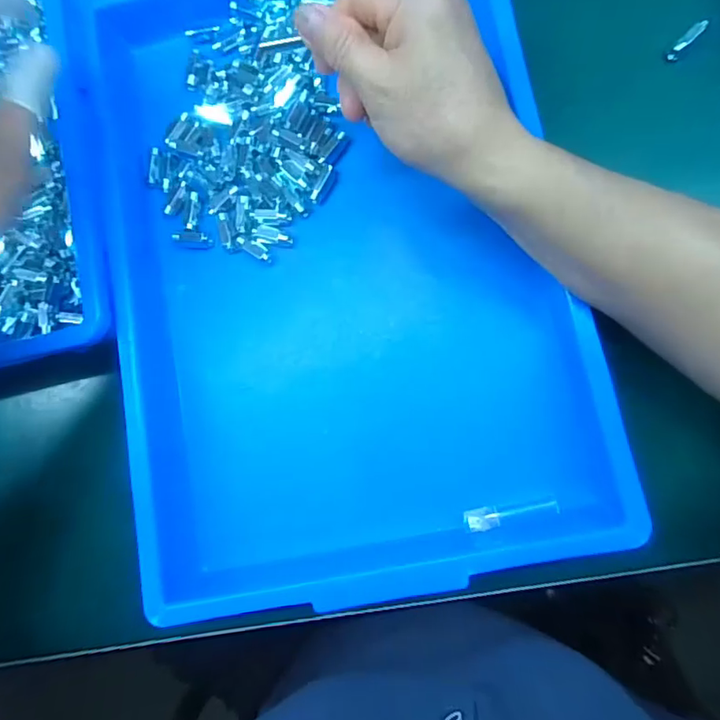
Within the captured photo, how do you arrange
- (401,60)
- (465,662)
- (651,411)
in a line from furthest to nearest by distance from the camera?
(465,662)
(651,411)
(401,60)

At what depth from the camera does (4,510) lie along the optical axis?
0.38m

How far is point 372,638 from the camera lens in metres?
0.44

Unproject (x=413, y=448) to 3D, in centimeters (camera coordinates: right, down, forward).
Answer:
(3.6, 5.7, 33.2)

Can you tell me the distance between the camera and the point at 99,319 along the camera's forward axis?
318mm

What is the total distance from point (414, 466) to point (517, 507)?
0.07 meters

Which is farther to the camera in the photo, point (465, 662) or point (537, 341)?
point (465, 662)

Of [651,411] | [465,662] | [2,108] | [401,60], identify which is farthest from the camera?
[465,662]

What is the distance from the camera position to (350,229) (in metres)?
0.34

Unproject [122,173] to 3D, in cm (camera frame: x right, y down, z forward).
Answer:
(-16.6, -13.2, 35.8)

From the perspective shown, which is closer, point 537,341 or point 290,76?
point 537,341

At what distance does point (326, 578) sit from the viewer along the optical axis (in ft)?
1.08

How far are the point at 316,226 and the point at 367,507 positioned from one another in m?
0.19

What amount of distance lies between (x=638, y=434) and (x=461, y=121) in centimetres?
22.4

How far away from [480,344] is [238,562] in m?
0.21

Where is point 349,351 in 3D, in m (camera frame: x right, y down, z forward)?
(-0.006, -0.006, 0.344)

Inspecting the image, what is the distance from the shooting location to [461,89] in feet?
0.74

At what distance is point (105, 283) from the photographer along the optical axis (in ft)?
1.07

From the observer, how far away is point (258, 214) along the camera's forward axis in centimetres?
35.4

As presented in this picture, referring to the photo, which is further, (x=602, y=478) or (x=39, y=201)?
(x=39, y=201)

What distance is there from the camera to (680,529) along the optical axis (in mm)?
294

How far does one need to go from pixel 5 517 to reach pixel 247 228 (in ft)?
0.87

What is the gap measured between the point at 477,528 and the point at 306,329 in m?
0.17
